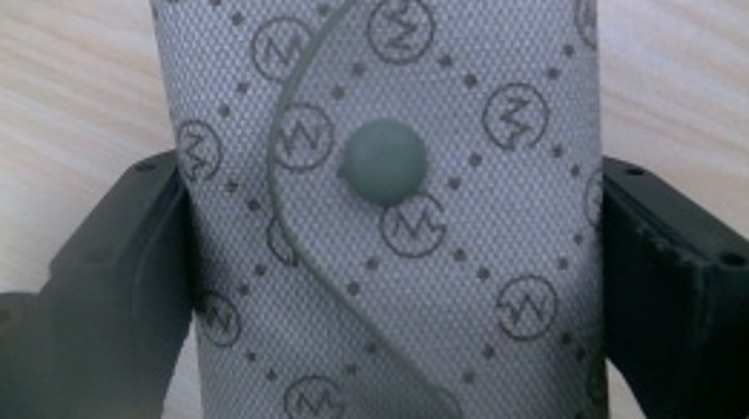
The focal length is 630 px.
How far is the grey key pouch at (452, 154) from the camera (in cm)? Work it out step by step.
Real size ≈ 5.2 cm
Opposite edges: (183, 165), (599, 149)
Size in pixels = √((599 − 183)² + (165 − 149)²) = 416 px
Distance from the camera = focal length × real size ÷ size in pixels = 630 × 5.2 ÷ 416 = 7.9 cm
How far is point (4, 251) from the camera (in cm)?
18.0
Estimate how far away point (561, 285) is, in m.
0.077
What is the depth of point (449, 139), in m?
0.073
